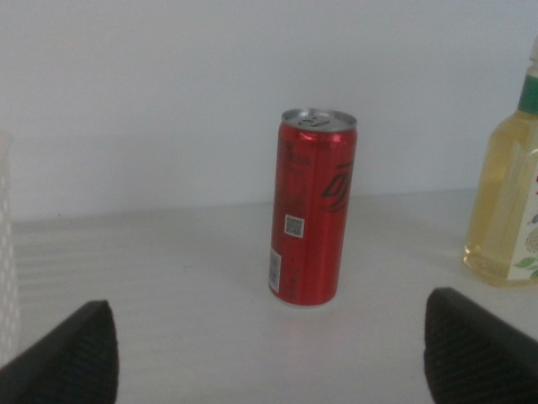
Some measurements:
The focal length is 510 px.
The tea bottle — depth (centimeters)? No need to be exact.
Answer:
39
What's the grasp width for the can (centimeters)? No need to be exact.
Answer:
5
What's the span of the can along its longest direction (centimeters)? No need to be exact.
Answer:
15
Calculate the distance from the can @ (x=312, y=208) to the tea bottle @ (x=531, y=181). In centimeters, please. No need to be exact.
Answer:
18
